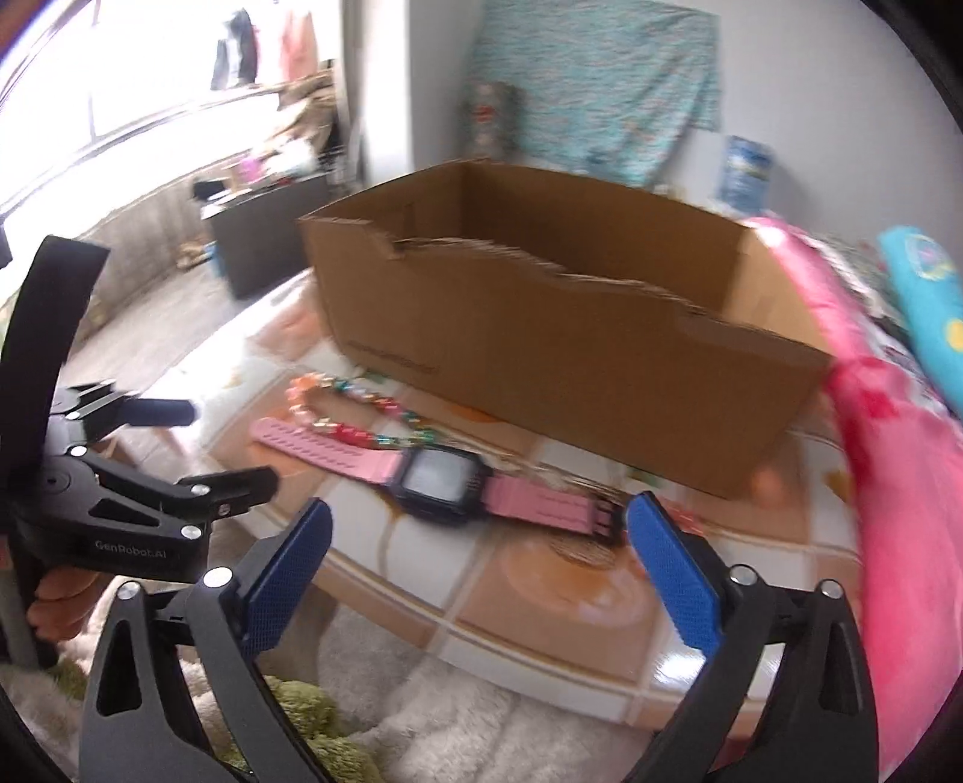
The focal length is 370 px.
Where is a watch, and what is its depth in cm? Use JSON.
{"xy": [446, 485], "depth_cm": 18.2}
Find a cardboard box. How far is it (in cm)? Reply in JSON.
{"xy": [633, 327], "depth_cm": 13.6}
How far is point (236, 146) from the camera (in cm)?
167.4
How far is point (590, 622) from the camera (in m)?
0.147
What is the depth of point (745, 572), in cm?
5.8
